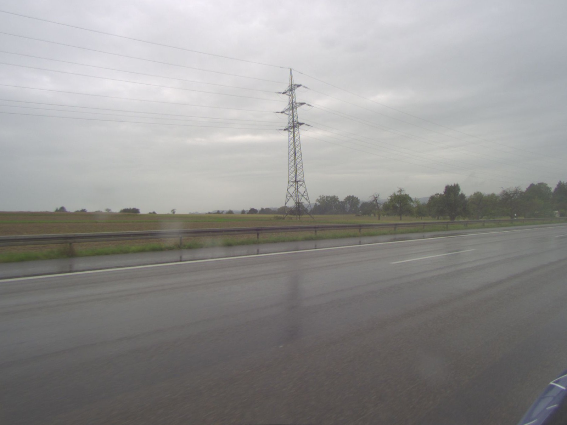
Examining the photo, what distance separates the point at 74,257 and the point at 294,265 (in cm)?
731

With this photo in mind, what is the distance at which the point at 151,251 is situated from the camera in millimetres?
12505

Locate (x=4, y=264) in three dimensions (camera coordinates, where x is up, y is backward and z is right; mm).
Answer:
(-1386, -9600, -7682)

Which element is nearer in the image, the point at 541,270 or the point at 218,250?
the point at 541,270

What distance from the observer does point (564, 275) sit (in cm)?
827

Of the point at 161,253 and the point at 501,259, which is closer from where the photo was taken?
the point at 501,259

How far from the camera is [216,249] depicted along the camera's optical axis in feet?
43.7

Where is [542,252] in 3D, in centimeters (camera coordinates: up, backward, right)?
(-135, -1248, 905)

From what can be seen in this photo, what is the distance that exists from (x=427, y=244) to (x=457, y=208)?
201ft

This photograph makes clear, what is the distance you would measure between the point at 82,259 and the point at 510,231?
84.1ft

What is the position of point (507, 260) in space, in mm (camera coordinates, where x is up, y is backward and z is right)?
(-1349, -10331, 6495)

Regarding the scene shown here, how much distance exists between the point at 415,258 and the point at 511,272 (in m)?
2.85

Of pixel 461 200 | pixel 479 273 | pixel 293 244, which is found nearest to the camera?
pixel 479 273

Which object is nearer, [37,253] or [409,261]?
[409,261]

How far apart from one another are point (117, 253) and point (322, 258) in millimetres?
7073

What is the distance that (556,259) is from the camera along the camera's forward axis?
1051cm

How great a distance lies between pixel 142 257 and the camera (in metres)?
11.2

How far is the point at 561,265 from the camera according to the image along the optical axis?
9.63 meters

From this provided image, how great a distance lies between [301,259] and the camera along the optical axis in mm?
10505

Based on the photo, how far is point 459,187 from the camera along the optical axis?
69.1 meters

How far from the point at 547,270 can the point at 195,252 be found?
10.3 m

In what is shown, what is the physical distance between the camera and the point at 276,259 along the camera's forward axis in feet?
34.8

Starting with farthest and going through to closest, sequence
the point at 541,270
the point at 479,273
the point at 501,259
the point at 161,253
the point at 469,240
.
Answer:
1. the point at 469,240
2. the point at 161,253
3. the point at 501,259
4. the point at 541,270
5. the point at 479,273
